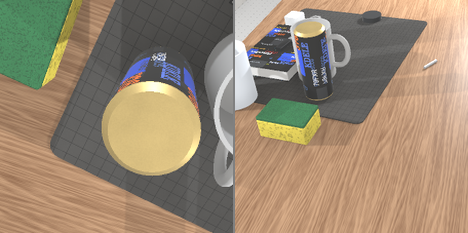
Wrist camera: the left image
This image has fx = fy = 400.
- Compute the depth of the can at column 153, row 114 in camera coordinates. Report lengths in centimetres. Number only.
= 20.2
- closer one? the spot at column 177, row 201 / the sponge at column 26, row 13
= sponge at column 26, row 13
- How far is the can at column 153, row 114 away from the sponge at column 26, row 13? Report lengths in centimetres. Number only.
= 14.0
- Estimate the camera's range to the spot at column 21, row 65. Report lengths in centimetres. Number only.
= 30.5
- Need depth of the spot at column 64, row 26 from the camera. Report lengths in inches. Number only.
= 11.8
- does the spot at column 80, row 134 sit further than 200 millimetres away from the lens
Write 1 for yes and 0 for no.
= 1
